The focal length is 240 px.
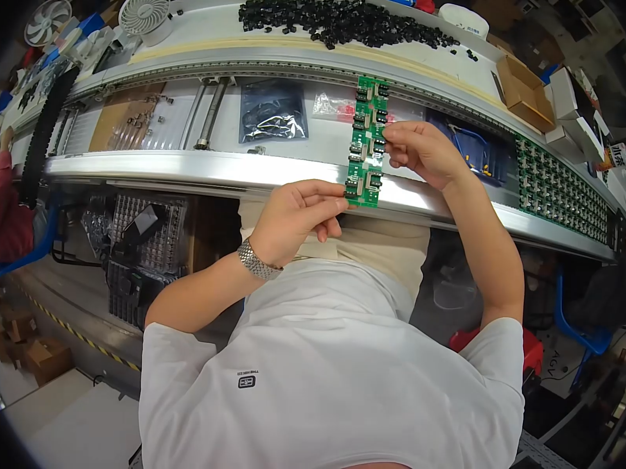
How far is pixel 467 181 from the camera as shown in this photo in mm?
265

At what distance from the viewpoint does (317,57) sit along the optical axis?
0.337m

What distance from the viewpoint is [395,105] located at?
435 millimetres

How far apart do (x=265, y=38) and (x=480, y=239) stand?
0.492 metres

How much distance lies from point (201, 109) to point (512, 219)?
0.669 metres

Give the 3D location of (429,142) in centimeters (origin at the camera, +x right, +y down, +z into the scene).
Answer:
(14.3, -11.4, 25.8)

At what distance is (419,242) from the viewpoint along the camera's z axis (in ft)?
1.767

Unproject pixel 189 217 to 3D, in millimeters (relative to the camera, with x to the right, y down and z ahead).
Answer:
(-356, -47, 628)

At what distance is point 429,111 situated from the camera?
0.424 metres

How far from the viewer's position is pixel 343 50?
0.335 metres

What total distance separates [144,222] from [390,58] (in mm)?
656

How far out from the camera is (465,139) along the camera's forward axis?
0.425 m

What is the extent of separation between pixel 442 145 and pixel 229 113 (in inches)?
15.91

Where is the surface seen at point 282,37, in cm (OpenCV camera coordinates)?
(-6.1, -35.9, 32.6)

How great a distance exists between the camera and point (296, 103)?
1.419ft

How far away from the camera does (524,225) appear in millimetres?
344
